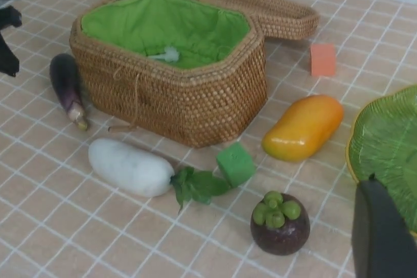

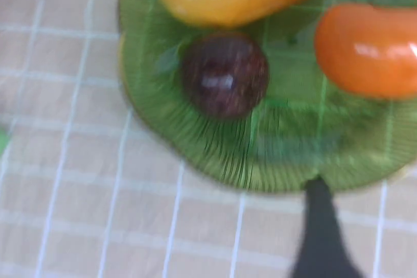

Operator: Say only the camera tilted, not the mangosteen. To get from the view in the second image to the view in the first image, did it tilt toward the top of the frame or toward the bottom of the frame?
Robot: toward the top of the frame
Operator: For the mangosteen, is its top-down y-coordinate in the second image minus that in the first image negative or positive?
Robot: negative
